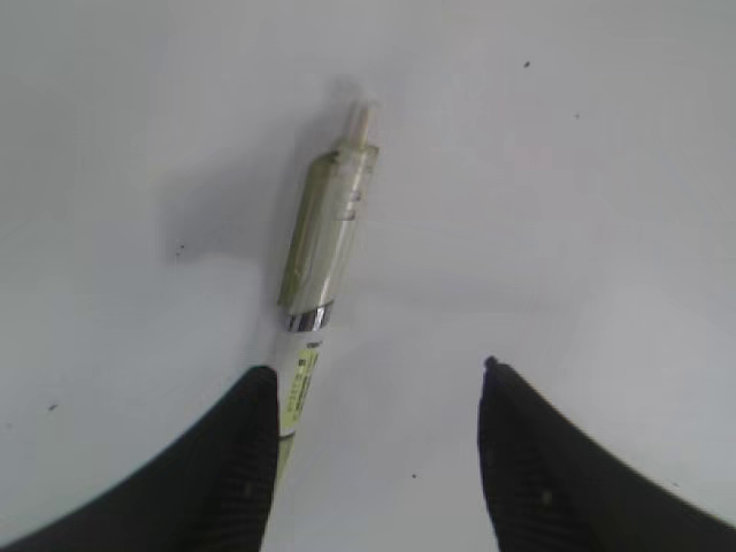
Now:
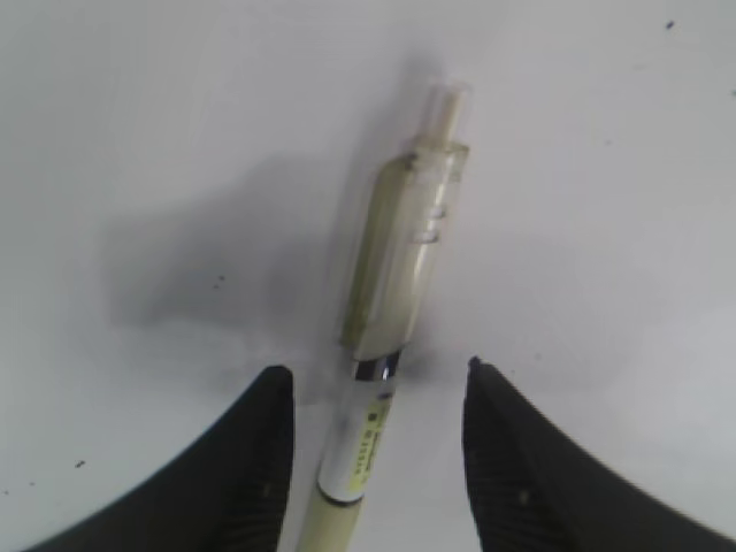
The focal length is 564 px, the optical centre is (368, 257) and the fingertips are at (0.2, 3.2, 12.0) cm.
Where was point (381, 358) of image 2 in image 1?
[311, 311]
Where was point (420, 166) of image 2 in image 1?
[341, 160]
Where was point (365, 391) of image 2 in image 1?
[296, 340]
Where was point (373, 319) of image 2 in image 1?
[304, 280]
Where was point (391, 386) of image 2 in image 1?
[320, 336]
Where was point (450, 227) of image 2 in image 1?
[365, 207]
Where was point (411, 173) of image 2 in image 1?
[334, 165]
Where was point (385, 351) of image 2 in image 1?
[314, 306]
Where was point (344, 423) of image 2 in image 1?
[278, 368]
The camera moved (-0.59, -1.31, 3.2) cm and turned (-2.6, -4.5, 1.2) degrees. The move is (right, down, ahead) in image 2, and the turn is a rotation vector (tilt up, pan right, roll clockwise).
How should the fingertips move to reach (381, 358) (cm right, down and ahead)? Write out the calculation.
Match in image 1: (311, 311)
Lens distortion: small
Corrected for the turn = (311, 311) rotated by (2.6, 4.5, -1.2) degrees = (356, 286)
Disparity in y = 286 − 358 = -72 px
Pixels from centre = 286 − 257 = 29 px
Depth = (focal length × move down − pixels from centre × move ahead) ÷ disparity = (564 × (-1.31) − 29 × 3.2) ÷ (-72) = (-738.84 − 92.8) ÷ (-72) = -831.64 ÷ (-72) = 11.6 cm
Right of the camera = (x − centre x) × depth ÷ focal length = (381 − 368) × 11.6 ÷ 564 = 0.3 cm
Down from the camera = (y − centre y) × depth ÷ focal length = (358 − 257) × 11.6 ÷ 564 = 2.1 cm
Offset = (right, down, depth) − fingertips = (0.3, 2.1, 11.6) − (0.2, 3.2, 12.0) = (0.1, -1.1, -0.4) cm
Would the fingertips close on that exact spot? maybe
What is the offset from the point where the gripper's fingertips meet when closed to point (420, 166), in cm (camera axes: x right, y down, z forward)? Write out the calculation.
Match in image 1: (341, 160)
Lens distortion: small
Corrected for the turn = (341, 160) rotated by (2.6, 4.5, -1.2) degrees = (383, 134)
Disparity in x = 383 − 420 = -37 px
Pixels from centre = 383 − 368 = 15 px
Depth = (focal length × move right − pixels from centre × move ahead) ÷ disparity = (564 × (-0.59) − 15 × 3.2) ÷ (-37) = (-332.76 − 48) ÷ (-37) = -380.76 ÷ (-37) = 10.3 cm
Right of the camera = (x − centre x) × depth ÷ focal length = (420 − 368) × 10.3 ÷ 564 = 0.9 cm
Down from the camera = (y − centre y) × depth ÷ focal length = (166 − 257) × 10.3 ÷ 564 = -1.7 cm
Offset = (right, down, depth) − fingertips = (0.9, -1.7, 10.3) − (0.2, 3.2, 12.0) = (0.7, -4.9, -1.7) cm
Would the fingertips close on that exact spot? no
